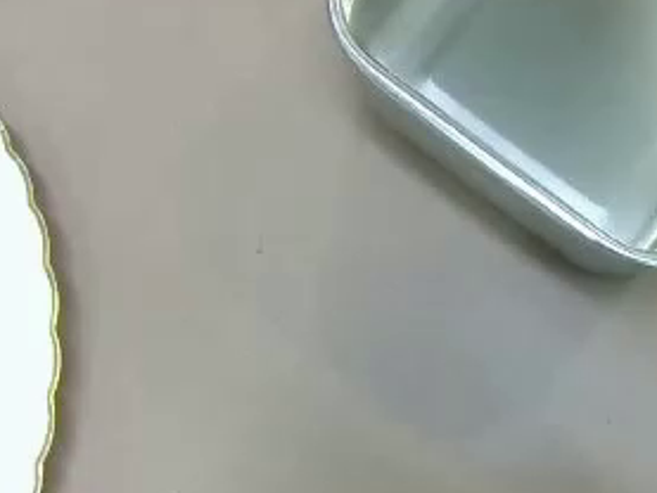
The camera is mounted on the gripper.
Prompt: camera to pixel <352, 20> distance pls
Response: About 237 mm

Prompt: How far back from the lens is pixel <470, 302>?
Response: About 252 mm

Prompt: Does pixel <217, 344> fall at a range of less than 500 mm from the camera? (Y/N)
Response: Y

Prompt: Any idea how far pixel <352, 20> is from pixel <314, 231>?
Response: About 64 mm

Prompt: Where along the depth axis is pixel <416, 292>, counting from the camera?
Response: About 254 mm

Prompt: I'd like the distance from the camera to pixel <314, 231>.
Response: About 259 mm

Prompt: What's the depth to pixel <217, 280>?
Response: About 258 mm

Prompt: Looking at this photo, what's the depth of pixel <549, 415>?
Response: About 243 mm

